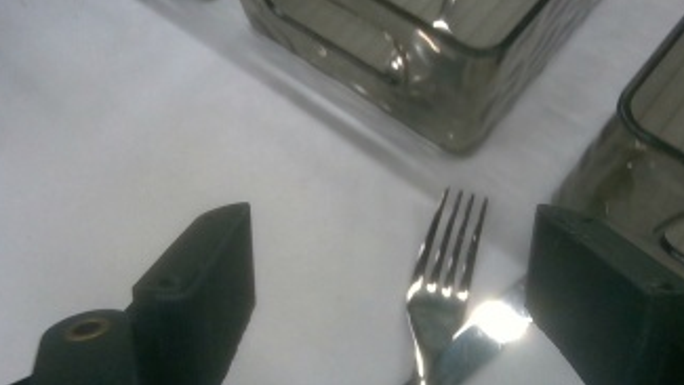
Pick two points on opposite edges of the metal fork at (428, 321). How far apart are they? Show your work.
Actual span: about 2.0 cm
Endpoints: (408, 317), (458, 328)
Span in the image = sqrt((458 - 408)^2 + (328 - 317)^2) = 51 px
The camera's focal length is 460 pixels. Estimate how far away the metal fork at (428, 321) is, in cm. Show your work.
Distance from the camera = focal length * actual span / span in the image = 460 * 2.0 / 51 = 18.0 cm
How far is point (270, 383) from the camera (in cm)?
18.9
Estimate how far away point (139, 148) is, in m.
0.240
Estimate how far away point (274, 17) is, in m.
0.226
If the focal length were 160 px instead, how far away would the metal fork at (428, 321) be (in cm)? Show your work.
Distance from the camera = focal length * actual span / span in the image = 160 * 2.0 / 51 = 6.3 cm
